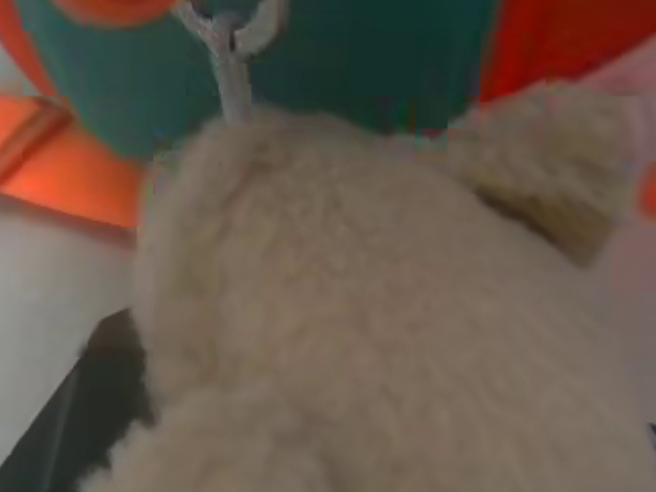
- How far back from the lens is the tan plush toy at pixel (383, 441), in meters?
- 0.058 m.
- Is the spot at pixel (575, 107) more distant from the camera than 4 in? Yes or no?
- No.
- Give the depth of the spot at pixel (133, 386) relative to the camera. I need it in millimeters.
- 70 mm.
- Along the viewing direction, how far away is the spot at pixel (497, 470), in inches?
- 2.3 in.
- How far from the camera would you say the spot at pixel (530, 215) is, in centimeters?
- 7.1 cm.
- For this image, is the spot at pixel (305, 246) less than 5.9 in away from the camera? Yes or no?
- Yes.
